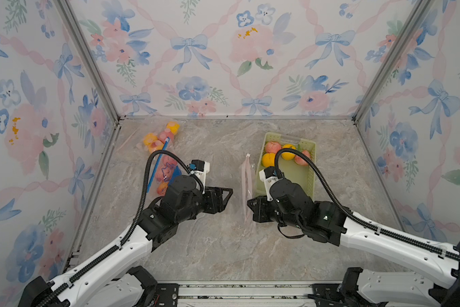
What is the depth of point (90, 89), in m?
1.059
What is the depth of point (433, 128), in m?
0.820
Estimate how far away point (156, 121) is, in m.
1.157
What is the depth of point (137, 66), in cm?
104.8
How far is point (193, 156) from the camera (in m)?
1.082
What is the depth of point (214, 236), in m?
0.872
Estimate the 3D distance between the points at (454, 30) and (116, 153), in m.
1.282
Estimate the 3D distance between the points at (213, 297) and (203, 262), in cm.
10.2
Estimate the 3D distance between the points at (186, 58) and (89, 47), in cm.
37.0
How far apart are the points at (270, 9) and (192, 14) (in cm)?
27.6
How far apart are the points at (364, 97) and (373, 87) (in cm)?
6.7
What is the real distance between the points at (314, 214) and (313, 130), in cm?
69.0
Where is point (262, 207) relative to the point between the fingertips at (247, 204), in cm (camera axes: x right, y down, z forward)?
3.1, -1.4, -9.9
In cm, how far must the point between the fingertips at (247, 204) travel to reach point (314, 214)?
23.4
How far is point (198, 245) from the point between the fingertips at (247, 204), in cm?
24.5
